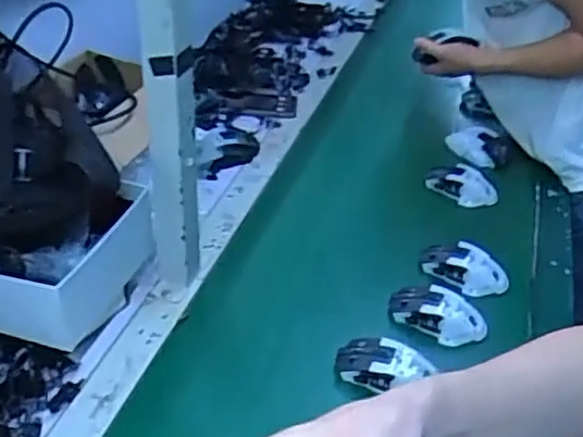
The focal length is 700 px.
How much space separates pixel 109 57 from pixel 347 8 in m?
0.758

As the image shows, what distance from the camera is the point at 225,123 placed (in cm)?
117.5

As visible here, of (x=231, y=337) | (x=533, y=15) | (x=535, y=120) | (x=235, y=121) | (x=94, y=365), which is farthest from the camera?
(x=235, y=121)

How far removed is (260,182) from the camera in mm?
1071

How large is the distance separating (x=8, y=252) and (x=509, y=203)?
0.691 meters

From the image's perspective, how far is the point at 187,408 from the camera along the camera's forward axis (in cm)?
76.6

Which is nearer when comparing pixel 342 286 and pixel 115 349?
pixel 115 349

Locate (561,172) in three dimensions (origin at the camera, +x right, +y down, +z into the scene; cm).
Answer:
(40.9, -7.0, 103.8)

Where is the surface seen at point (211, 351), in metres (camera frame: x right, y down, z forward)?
(-0.093, 0.156, 0.820)

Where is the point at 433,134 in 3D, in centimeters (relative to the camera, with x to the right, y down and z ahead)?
(25.9, -15.4, 126.2)

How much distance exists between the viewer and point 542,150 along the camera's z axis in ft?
3.478

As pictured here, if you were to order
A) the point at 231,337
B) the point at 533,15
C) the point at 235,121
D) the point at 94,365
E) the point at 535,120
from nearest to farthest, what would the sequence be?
the point at 94,365
the point at 231,337
the point at 533,15
the point at 535,120
the point at 235,121

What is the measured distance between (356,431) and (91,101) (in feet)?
2.817

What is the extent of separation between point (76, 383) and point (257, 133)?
544 millimetres

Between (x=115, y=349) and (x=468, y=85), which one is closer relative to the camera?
(x=115, y=349)

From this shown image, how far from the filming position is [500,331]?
84.9cm

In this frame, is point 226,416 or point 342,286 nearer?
point 226,416

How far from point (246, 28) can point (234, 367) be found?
88.5cm

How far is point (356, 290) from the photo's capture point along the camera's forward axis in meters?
0.960

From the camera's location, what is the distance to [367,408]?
0.272m

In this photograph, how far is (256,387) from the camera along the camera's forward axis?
82.0cm

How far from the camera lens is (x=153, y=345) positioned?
0.790m

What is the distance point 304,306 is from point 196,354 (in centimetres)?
16.9
